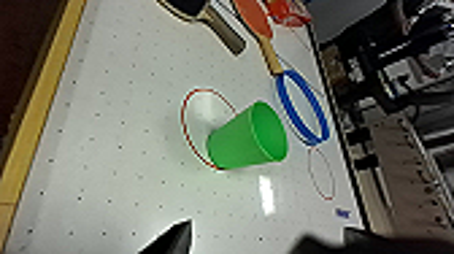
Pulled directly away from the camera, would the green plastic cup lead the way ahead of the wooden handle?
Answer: No
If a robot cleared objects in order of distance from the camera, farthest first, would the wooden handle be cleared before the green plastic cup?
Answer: Yes
